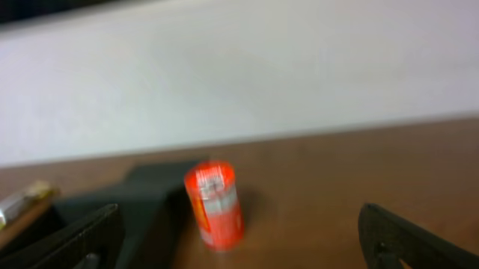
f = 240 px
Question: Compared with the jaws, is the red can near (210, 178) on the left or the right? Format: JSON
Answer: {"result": "left"}

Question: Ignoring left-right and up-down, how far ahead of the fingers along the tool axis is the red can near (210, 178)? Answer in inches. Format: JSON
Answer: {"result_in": 8.6}

